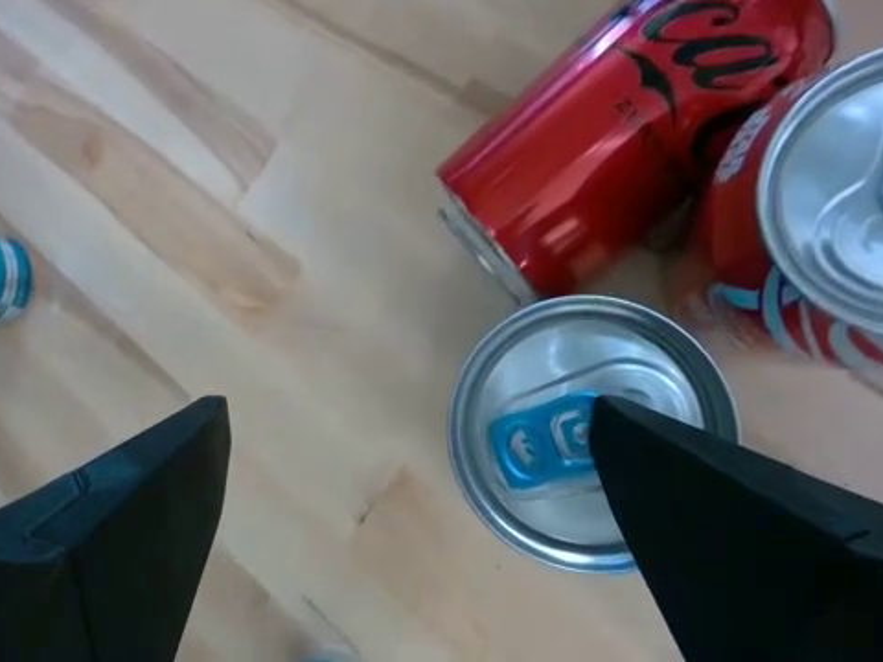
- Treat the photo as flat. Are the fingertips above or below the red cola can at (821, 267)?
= below
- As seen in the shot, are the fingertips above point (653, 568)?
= yes
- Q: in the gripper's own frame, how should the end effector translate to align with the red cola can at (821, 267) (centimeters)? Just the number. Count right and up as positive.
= [7.3, 2.8]
